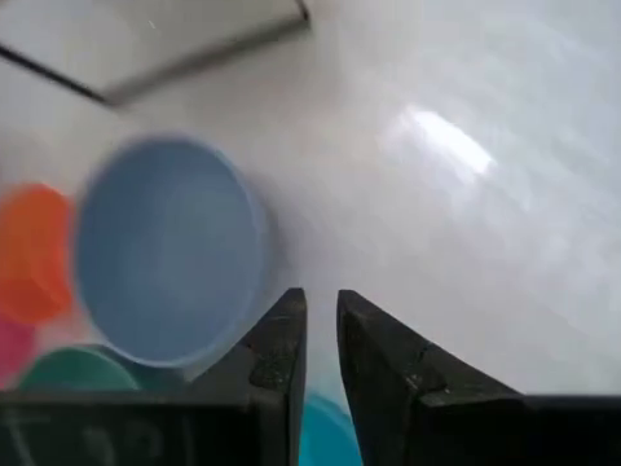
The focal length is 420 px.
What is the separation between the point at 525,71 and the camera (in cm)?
27.0

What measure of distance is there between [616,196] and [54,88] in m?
0.47

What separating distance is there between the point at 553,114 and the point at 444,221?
9.1cm

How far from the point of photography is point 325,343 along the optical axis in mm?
297

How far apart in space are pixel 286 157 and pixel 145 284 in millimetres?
147

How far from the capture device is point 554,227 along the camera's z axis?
0.26m

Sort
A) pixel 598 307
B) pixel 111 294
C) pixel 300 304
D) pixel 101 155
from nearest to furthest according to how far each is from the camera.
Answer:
pixel 300 304
pixel 598 307
pixel 111 294
pixel 101 155

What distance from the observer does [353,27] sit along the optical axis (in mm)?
305

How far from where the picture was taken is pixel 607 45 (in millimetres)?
258

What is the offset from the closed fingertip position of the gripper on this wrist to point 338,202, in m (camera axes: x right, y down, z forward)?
(0.017, -0.041, 0.192)

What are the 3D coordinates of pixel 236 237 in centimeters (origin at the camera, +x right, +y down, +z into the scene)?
(-5.7, 0.4, 31.2)

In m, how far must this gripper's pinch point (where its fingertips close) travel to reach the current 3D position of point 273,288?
0.21

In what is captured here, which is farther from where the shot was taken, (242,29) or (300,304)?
(242,29)

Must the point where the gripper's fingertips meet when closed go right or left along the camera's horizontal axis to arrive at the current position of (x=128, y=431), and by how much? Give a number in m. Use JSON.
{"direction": "left", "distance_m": 0.017}

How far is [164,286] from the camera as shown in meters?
0.32

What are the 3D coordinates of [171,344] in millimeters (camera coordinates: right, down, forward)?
(-96, 77, 278)

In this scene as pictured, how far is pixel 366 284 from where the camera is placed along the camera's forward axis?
29.2cm

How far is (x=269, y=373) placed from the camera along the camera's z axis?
0.203 ft

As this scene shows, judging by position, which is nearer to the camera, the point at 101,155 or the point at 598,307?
the point at 598,307

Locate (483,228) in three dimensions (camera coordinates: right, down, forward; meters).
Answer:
(0.110, -0.003, 0.272)

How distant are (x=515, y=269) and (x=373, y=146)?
0.12 metres

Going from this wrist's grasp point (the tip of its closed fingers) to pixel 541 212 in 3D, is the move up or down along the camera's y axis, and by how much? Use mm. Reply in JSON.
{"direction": "up", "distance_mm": 31}

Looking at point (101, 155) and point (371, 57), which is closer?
point (371, 57)

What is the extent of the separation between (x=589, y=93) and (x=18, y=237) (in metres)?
0.45

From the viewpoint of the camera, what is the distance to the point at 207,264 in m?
0.32

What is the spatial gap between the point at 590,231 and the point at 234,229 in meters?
0.23

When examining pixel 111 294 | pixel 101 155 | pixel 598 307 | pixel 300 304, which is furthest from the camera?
pixel 101 155
